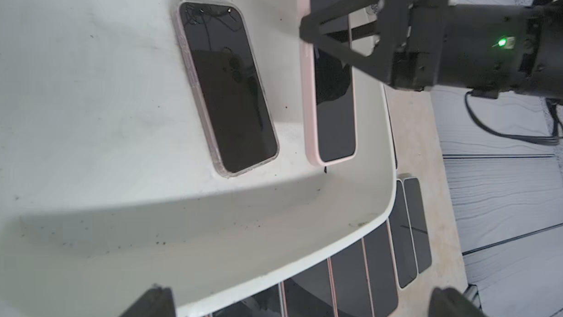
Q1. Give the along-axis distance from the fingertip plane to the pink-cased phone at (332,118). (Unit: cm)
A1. Along the tool axis, the pink-cased phone at (332,118) sits beyond the tool tip by 16.3 centimetres.

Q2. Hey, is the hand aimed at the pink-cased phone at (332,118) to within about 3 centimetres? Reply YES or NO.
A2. NO

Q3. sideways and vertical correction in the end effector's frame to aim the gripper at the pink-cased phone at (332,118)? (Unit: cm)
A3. To center the pink-cased phone at (332,118) on the tool axis, the gripper moves 3.3 centimetres right and 2.3 centimetres down.

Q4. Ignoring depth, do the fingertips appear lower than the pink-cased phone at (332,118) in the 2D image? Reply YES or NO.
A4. YES.

